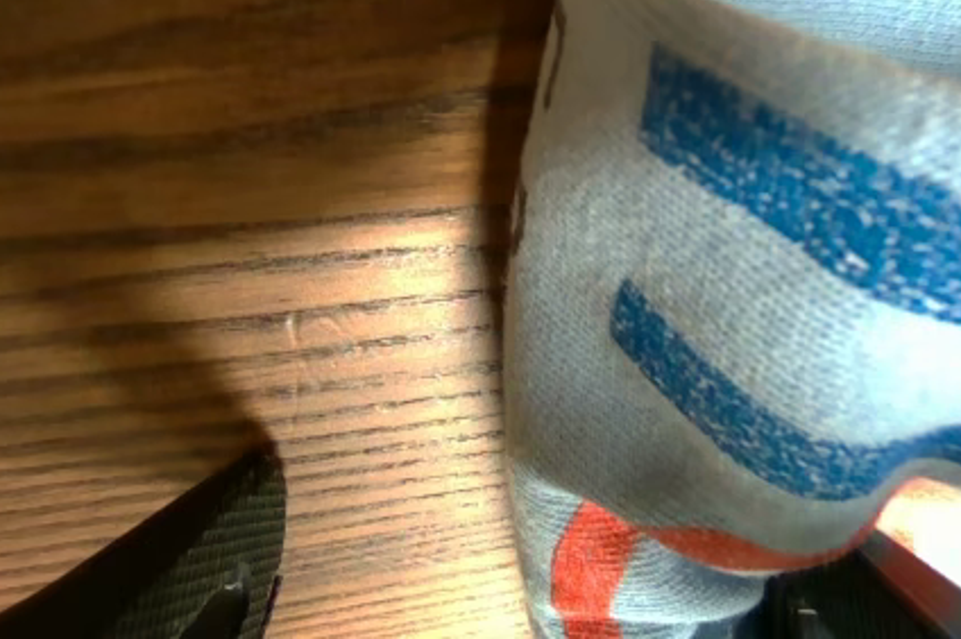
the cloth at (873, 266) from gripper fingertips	2.4 inches.
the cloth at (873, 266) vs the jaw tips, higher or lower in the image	Higher.
